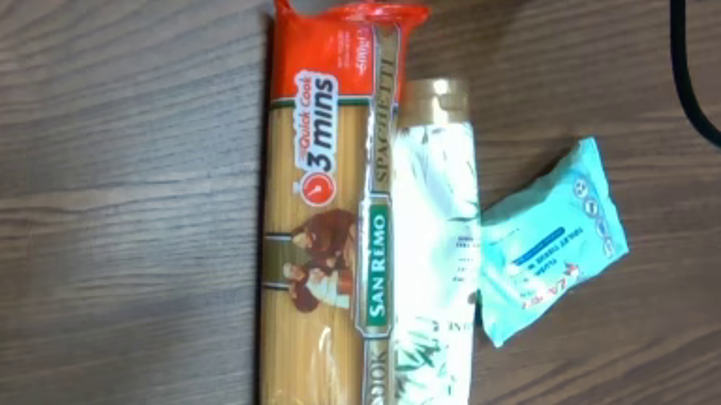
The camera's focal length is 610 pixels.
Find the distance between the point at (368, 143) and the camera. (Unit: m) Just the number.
0.34
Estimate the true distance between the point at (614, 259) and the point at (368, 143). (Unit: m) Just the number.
0.20
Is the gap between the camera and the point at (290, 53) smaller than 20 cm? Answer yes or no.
No.
